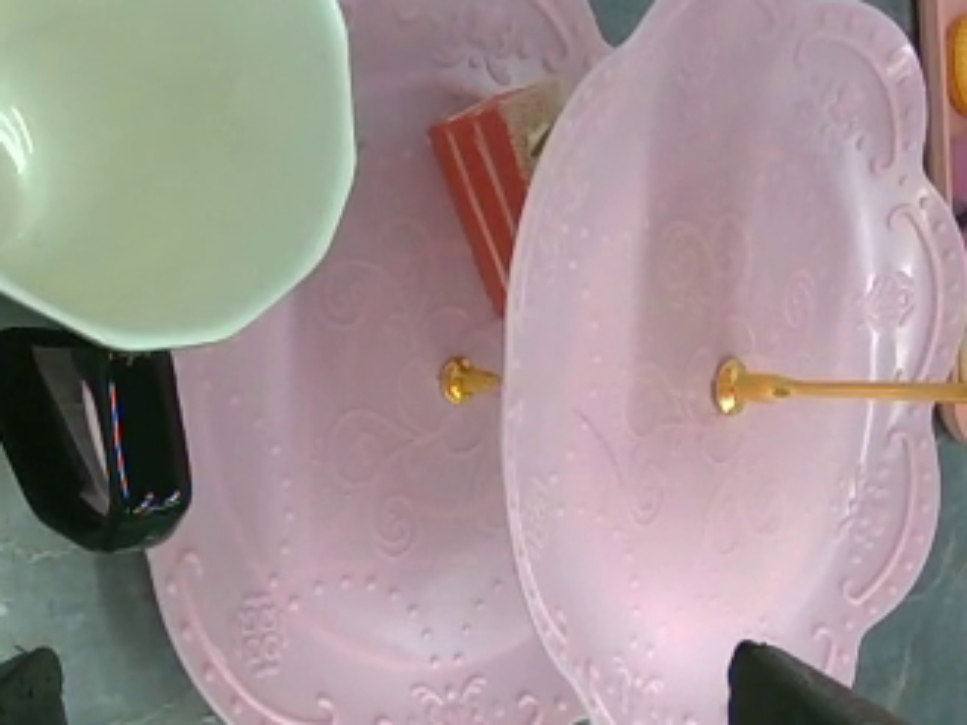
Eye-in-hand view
Leaving out the nearer of the red cake slice located at column 484, row 187 and the dark mug located at column 110, row 78 to the camera, is the red cake slice located at column 484, row 187 the one left? Yes.
If you sort the dark mug located at column 110, row 78 and the red cake slice located at column 484, row 187 by x ascending, which is at index 0, the dark mug located at column 110, row 78 or the red cake slice located at column 484, row 187? The dark mug.
If this photo were mirrored horizontally, which would appear on the right, the dark mug located at column 110, row 78 or the red cake slice located at column 484, row 187? The dark mug.
If a ripple spread out evenly in all directions from the camera, which object would it pass first, the red cake slice located at column 484, row 187 or the dark mug located at column 110, row 78? The dark mug.
